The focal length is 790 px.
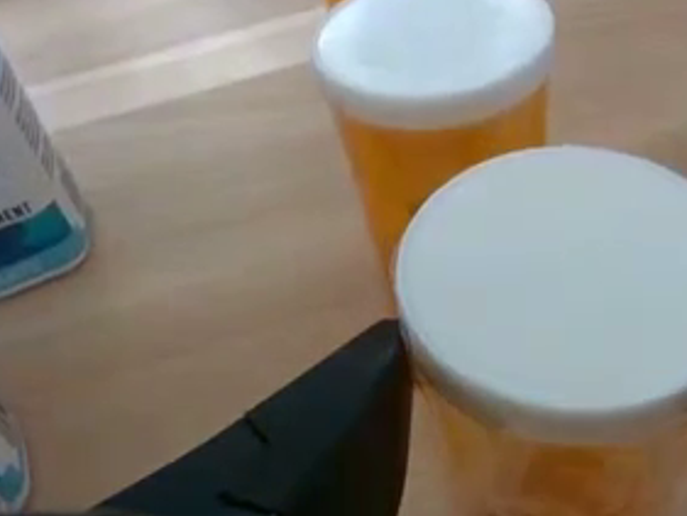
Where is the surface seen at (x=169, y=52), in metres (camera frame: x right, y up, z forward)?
(-0.077, 0.094, 0.378)

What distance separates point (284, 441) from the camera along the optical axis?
0.07 metres

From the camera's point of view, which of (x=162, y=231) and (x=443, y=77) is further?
(x=162, y=231)

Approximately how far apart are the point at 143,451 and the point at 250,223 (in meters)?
0.07

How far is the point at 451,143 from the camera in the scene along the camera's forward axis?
13.5cm

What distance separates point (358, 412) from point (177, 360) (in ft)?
0.37

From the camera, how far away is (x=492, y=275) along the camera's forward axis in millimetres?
98

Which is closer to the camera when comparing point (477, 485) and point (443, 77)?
point (477, 485)

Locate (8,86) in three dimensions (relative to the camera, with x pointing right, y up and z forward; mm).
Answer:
(-74, 39, 193)

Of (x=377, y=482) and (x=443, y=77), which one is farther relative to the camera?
(x=443, y=77)

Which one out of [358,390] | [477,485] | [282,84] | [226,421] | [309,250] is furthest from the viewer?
[282,84]

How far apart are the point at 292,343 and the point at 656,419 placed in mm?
110

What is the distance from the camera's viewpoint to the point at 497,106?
5.14 inches

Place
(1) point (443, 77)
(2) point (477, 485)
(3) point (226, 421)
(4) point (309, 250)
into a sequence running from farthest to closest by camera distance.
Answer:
(4) point (309, 250)
(3) point (226, 421)
(1) point (443, 77)
(2) point (477, 485)

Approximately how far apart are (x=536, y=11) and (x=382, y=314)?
0.255 feet

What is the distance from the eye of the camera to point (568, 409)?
0.279ft

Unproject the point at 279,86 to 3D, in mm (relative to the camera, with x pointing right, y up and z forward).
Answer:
(-19, 55, 261)

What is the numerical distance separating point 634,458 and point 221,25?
0.34 m

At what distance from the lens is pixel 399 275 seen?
0.10m

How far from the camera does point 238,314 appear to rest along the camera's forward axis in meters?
0.19

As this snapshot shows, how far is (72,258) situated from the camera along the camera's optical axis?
21.4cm

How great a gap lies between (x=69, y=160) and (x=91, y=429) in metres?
0.10

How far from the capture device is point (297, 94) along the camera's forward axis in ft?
0.84
